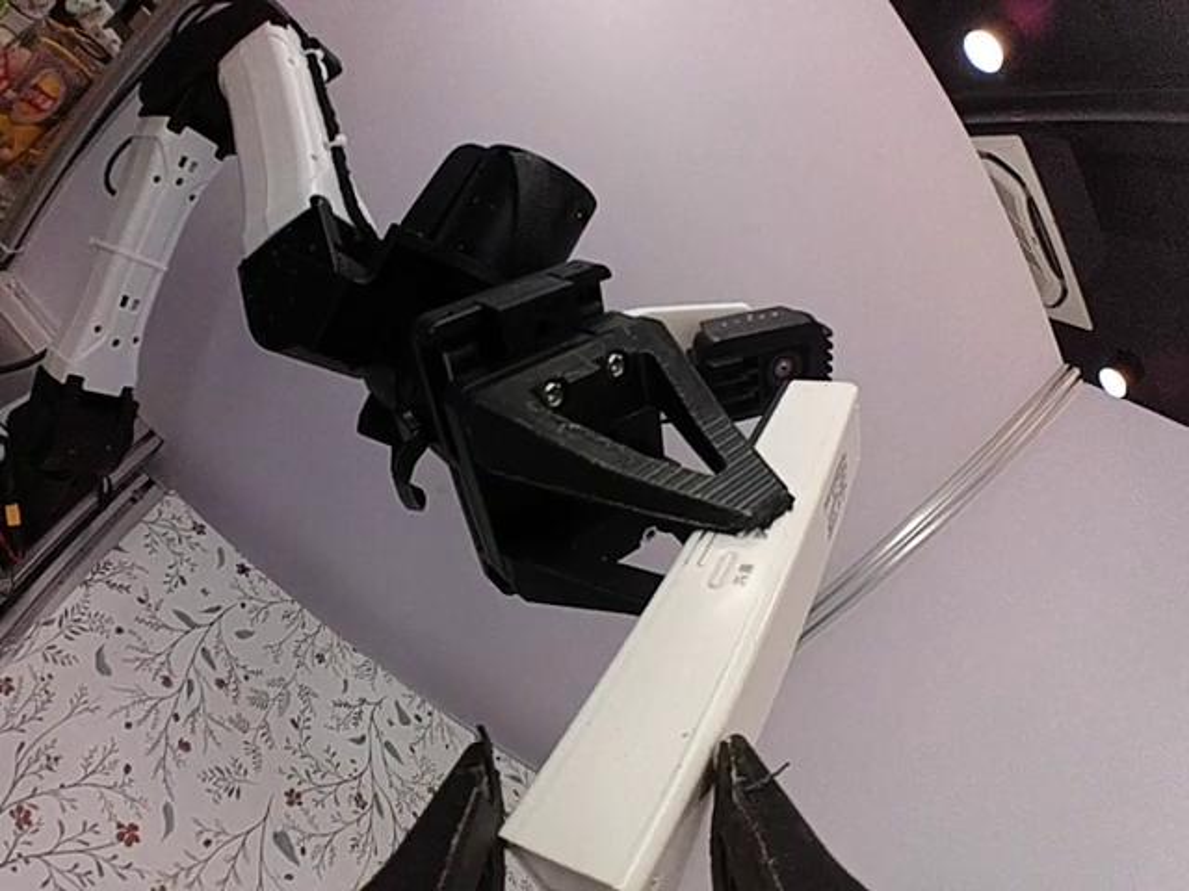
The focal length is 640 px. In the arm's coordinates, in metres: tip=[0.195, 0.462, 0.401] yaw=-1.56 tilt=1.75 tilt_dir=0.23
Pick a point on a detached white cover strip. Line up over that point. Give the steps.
Detached white cover strip: at (614, 812)
Where the gripper would land: (605, 765)
Error right in the image ≈ -0.002 m
Error up in the image ≈ -0.015 m
Image right, in the arm's axes = (cos(yaw), sin(yaw)) = (cos(-1.56), sin(-1.56)) = (0.011, -1.000)
Image up, in the arm's axes = (-sin(yaw), cos(yaw)) = (1.000, 0.011)
Move = error right × image right + error up × image up = -0.002 × (0.011, -1.000) + (-0.015) × (1.000, 0.011) = (-0.015, 0.002) m
New position = tip + move = (0.195, 0.462) + (-0.015, 0.002) = (0.180, 0.464) m
Distance to move = √((-0.015)² + 0.002²) = 0.015 m
Lined up before moving (within 0.02 m)? 0.015 < 0.02, so yes
